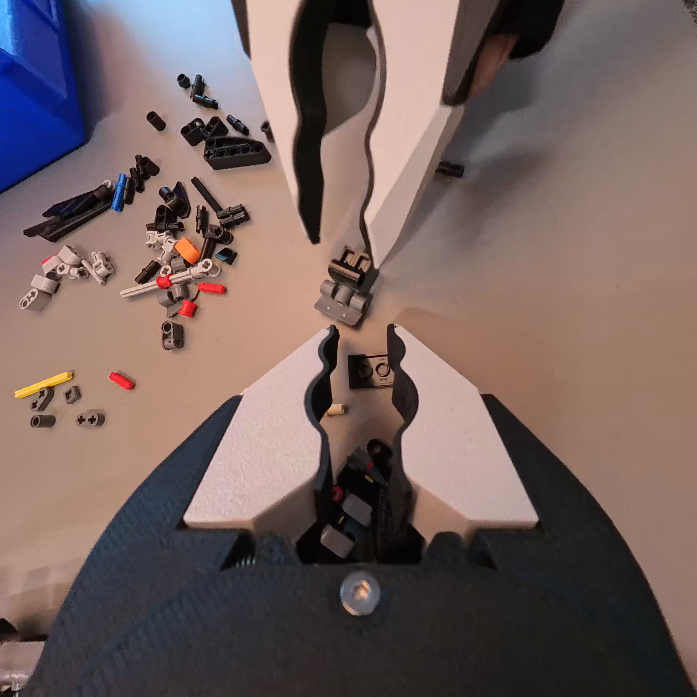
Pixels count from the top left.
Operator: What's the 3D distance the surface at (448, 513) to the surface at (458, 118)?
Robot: 11.1 cm
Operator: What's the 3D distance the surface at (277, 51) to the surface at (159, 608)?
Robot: 15.0 cm
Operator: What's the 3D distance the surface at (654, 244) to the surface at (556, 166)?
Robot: 5.5 cm
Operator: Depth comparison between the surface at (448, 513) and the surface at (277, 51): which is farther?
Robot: the surface at (277, 51)
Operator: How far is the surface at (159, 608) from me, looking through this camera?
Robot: 4.7 cm
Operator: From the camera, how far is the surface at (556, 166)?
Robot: 15.2 cm
